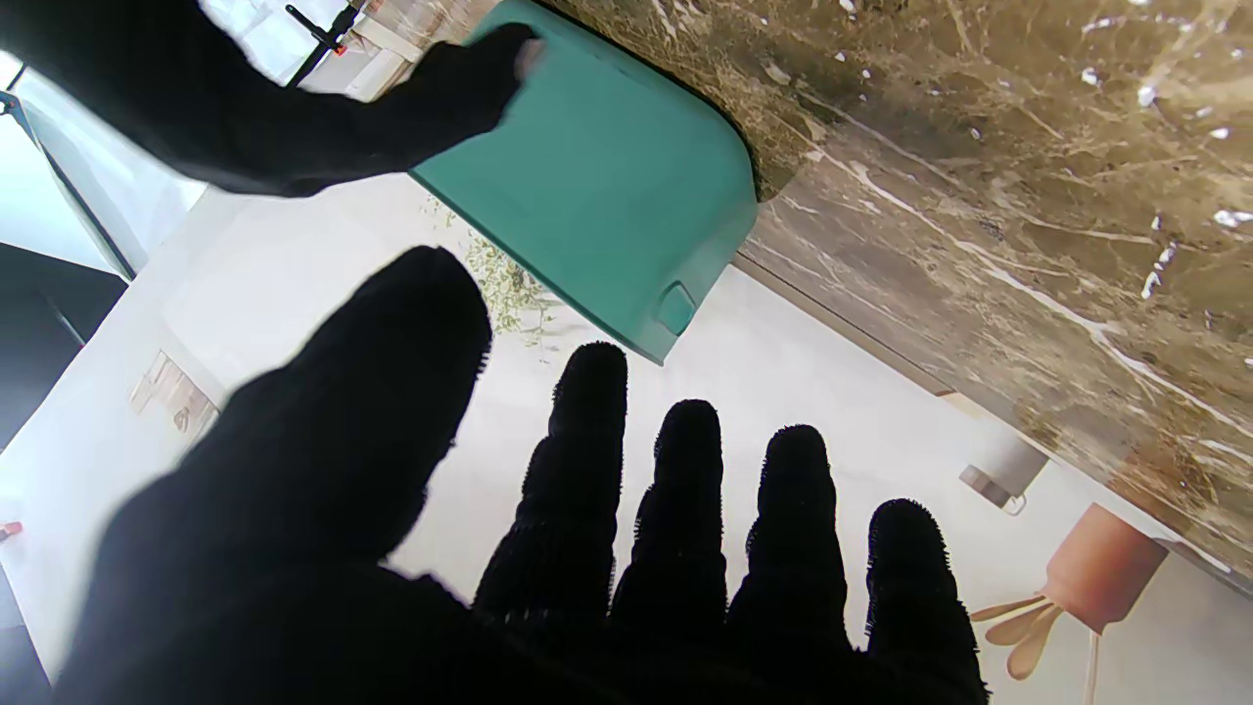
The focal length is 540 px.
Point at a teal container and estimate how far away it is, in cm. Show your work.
Pixel: (602, 187)
Opposite edges: (523, 265), (652, 69)
Apparent size = sqrt((652 - 523)^2 + (265 - 69)^2) = 235 px
Actual size: about 14.3 cm
Distance = focal length * actual size / apparent size = 540 * 14.3 / 235 = 32.9 cm
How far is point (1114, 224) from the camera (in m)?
0.20
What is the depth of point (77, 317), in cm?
248.9
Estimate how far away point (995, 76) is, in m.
0.18
